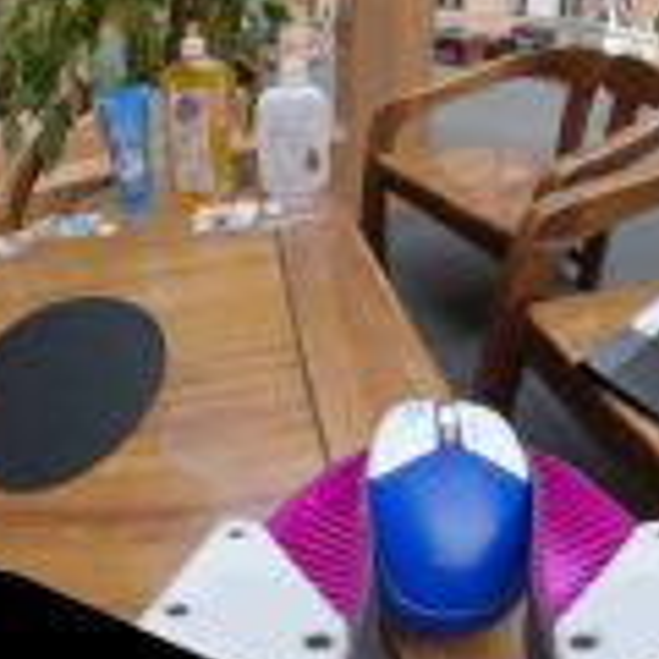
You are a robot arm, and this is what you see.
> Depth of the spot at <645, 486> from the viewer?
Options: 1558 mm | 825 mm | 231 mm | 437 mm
437 mm
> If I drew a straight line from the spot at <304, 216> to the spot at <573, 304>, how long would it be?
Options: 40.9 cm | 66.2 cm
40.9 cm
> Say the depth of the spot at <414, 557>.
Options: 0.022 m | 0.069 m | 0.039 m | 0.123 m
0.123 m
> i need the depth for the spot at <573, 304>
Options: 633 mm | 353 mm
633 mm
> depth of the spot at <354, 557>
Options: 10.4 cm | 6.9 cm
10.4 cm
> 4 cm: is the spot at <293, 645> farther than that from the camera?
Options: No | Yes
Yes
